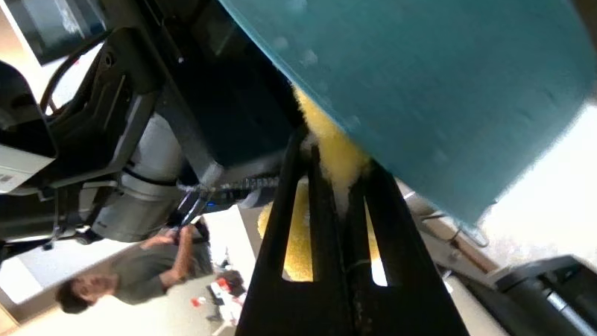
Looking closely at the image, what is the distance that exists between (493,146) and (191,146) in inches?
4.11

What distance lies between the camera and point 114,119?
194 mm

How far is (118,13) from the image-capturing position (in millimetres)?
192

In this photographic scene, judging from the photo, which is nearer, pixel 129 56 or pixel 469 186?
pixel 469 186

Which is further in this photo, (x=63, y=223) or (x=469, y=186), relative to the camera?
(x=63, y=223)

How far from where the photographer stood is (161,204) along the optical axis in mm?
250

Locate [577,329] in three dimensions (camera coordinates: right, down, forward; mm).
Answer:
(303, 175, 535)

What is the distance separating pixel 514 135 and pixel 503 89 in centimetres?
1.3

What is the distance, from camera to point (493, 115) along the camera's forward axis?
0.112m

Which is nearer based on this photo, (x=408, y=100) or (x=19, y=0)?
(x=408, y=100)

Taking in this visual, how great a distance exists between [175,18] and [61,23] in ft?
4.009

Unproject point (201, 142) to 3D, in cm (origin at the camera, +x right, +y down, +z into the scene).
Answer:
(-3.5, -0.9, 17.0)

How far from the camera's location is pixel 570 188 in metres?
0.256

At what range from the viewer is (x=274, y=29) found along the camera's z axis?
101 millimetres

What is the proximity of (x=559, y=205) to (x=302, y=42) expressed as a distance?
226 millimetres

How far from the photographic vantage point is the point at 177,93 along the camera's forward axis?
17.5cm

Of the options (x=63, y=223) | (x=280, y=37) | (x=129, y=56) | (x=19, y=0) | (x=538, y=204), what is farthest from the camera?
(x=19, y=0)

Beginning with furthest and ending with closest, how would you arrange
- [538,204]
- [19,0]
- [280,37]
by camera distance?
[19,0] → [538,204] → [280,37]

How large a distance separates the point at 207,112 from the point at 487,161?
100mm

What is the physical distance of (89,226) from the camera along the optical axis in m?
0.259

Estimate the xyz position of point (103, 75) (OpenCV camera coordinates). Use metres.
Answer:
(-0.077, -0.037, 0.187)

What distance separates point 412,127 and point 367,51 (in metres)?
0.020

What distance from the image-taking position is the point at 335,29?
101 millimetres
